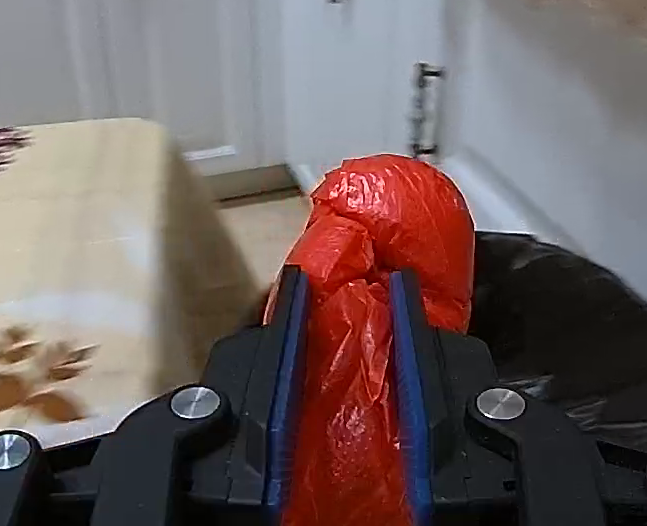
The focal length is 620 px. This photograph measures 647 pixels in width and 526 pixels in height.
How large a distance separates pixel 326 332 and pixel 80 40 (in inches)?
43.60

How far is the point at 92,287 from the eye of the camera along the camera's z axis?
0.270m

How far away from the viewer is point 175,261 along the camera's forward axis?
30.9 cm

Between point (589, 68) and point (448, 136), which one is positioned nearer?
point (589, 68)

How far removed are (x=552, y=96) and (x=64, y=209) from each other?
0.363m

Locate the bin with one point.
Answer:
(589, 340)

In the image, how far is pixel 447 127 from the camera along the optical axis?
0.627 metres

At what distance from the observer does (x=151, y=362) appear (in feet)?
0.784

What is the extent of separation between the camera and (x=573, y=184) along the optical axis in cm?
45.3

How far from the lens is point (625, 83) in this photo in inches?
14.55

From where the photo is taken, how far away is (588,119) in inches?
16.40

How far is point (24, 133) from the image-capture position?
385 millimetres

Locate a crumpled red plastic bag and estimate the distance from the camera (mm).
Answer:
(384, 248), 131 mm

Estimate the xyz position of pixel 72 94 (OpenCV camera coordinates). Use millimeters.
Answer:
(-491, -308, 1094)

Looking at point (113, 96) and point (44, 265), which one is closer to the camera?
point (44, 265)

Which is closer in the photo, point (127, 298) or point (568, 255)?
point (127, 298)

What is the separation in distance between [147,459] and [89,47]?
3.738 feet

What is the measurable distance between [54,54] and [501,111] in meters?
0.872

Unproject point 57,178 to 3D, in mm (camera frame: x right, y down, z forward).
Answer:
(-158, -44, 340)
